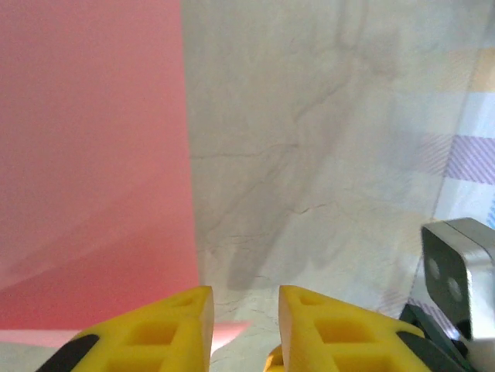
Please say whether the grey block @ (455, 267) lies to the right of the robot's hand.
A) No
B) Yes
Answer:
B) Yes
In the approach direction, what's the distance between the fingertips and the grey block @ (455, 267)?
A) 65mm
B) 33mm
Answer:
B) 33mm
